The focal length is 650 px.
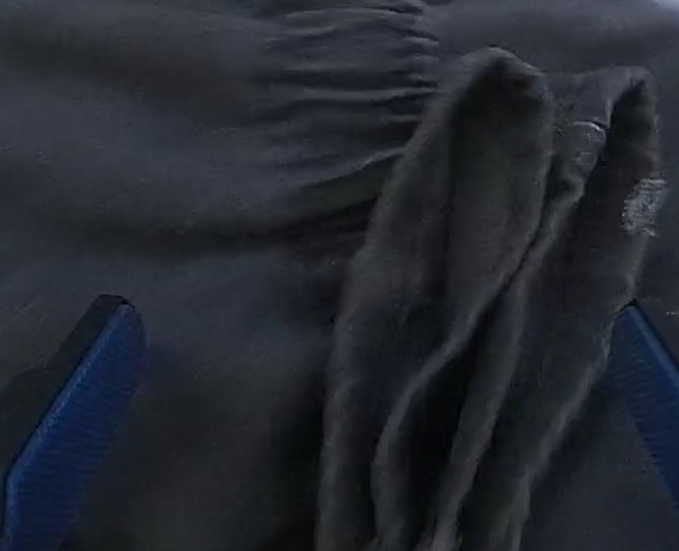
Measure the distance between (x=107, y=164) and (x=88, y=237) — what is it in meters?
0.02

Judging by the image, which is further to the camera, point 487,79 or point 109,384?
point 487,79

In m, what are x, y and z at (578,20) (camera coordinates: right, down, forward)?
(0.076, -0.078, 0.183)

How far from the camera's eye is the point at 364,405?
0.14m

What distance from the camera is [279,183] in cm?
13.9

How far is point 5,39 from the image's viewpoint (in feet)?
0.42

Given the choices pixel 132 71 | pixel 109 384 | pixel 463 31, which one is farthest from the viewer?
pixel 463 31

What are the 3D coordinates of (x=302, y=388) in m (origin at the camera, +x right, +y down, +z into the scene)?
(-0.008, 0.024, 0.138)

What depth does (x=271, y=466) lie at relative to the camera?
0.14 metres

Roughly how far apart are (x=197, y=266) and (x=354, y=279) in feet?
0.11

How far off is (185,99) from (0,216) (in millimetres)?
49

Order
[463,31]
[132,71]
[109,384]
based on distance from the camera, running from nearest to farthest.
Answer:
[109,384] < [132,71] < [463,31]

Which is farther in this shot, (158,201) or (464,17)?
(464,17)

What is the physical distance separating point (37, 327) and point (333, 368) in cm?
6.2

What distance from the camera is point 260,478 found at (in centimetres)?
13.6

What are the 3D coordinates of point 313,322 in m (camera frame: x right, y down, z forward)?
(-0.006, 0.010, 0.141)

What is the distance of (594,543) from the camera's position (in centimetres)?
15.1

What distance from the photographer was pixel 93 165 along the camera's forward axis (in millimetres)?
131

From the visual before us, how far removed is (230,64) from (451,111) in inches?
1.96

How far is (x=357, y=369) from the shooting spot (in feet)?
0.44

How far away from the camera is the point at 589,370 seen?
139 mm

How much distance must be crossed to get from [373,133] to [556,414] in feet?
0.25
